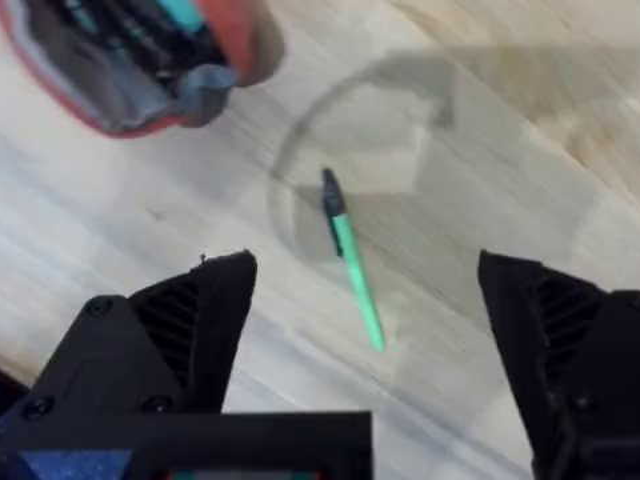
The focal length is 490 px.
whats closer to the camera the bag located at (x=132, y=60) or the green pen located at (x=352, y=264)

the bag

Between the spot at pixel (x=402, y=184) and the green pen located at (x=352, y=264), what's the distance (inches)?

3 in

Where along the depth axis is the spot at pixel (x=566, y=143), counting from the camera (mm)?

311 mm

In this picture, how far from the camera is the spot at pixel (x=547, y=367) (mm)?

120 mm

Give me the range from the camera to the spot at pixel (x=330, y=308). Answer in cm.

37 cm

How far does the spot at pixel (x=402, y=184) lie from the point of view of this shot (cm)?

34 cm

